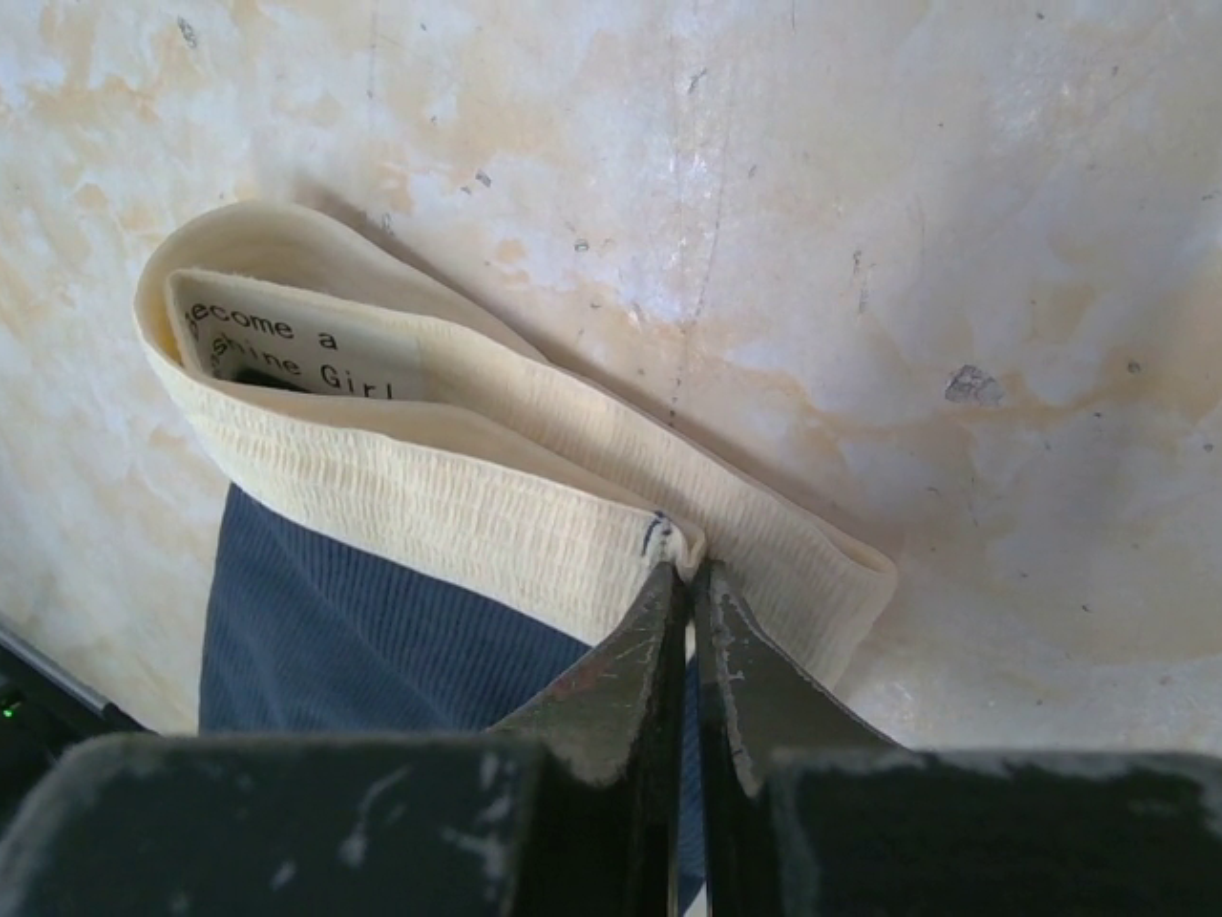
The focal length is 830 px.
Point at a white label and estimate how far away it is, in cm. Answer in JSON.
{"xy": [262, 333], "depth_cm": 15.6}
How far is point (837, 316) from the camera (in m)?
0.122
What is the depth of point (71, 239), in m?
0.220
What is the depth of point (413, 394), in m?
0.158
